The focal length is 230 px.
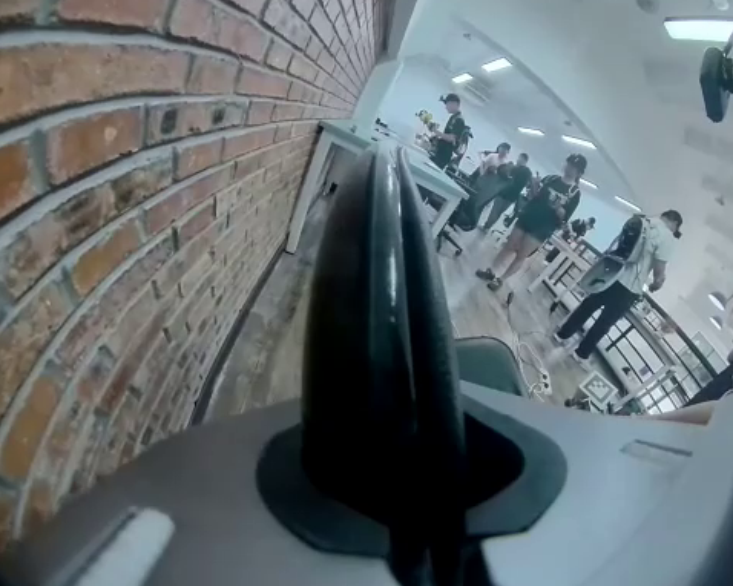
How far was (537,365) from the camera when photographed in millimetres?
1492

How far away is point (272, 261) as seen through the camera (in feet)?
3.717

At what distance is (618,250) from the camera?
1.299 meters

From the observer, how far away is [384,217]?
0.078 meters

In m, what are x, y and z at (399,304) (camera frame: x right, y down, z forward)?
(0.010, 0.004, 0.074)

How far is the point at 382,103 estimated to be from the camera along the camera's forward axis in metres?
1.700

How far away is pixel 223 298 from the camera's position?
640 millimetres

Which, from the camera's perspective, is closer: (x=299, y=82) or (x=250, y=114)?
(x=250, y=114)

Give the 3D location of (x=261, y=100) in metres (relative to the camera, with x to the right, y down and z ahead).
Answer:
(-0.224, -0.368, 0.357)

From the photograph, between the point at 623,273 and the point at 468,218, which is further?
the point at 468,218

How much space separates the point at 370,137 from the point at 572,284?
3477 millimetres

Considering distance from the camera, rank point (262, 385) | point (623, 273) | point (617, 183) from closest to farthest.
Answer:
point (262, 385) < point (623, 273) < point (617, 183)

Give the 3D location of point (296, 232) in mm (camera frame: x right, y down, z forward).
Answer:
(-400, -336, 1281)

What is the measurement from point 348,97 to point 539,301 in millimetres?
3054

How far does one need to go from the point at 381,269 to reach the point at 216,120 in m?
0.399

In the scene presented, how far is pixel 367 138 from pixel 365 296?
1.099m

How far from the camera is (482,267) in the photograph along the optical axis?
8.214ft

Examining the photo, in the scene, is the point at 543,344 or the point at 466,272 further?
the point at 466,272

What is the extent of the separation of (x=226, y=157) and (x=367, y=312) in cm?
45.7

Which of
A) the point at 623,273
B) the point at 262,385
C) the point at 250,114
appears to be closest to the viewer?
the point at 250,114

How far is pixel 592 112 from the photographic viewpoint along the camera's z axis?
1391mm

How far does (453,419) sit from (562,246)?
3.452 m

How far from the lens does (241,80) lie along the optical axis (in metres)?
0.265
